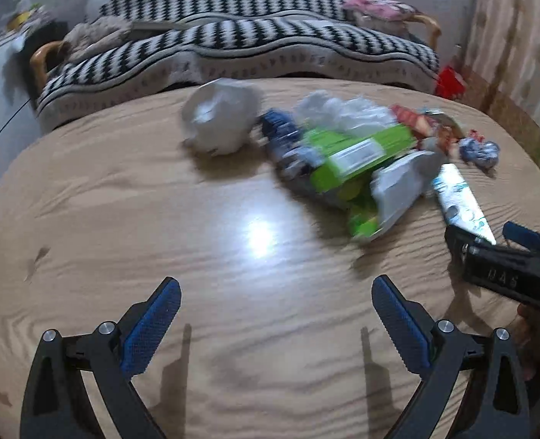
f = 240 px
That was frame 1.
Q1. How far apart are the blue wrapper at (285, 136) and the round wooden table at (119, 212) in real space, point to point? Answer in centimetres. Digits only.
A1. 15.6

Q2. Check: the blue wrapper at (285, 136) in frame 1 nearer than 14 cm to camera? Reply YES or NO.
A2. NO

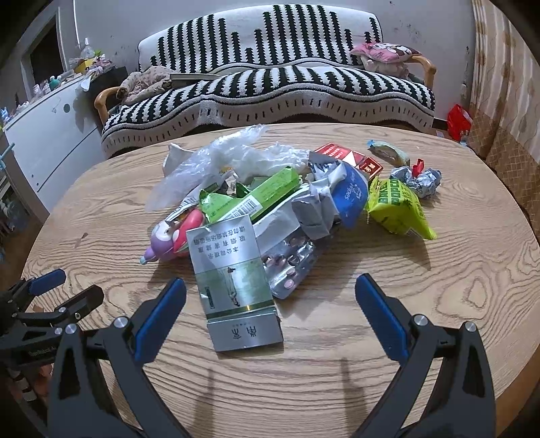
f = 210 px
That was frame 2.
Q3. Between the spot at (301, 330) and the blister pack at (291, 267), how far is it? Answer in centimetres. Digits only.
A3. 5.6

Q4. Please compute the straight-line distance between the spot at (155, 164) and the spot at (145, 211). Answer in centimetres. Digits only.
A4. 14.4

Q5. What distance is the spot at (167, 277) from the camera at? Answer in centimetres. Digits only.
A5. 19.6

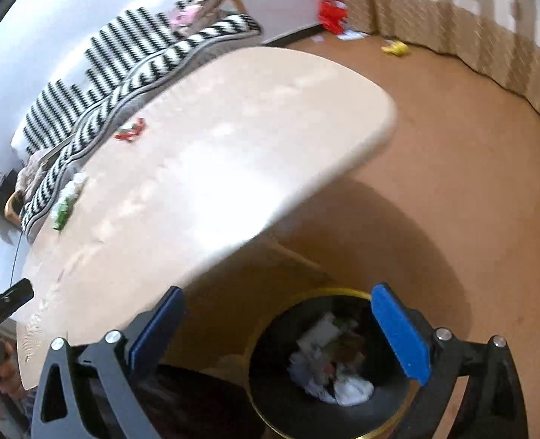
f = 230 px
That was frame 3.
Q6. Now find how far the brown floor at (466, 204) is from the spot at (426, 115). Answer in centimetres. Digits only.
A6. 45.4

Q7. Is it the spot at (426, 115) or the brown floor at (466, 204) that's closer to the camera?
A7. brown floor at (466, 204)

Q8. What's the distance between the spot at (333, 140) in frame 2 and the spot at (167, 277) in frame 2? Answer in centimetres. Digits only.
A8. 34.0

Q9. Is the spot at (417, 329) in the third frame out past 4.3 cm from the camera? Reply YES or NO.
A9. YES

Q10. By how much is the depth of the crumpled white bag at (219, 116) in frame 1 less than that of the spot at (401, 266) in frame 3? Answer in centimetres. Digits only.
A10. 35.9

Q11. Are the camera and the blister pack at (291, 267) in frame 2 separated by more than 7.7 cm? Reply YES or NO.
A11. YES

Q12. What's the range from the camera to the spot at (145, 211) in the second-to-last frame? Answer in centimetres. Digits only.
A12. 27.0

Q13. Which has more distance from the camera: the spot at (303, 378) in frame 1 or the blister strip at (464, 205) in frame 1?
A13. blister strip at (464, 205) in frame 1

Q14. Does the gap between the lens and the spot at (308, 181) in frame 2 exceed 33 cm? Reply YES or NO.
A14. NO

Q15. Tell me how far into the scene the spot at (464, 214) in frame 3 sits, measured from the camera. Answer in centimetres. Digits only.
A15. 52.0

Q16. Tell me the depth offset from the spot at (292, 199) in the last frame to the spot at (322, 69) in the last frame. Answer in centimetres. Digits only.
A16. 9.4

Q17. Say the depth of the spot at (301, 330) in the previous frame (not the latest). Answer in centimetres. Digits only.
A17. 15.3

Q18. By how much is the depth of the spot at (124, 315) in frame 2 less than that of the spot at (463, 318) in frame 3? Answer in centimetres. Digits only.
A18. 23.0

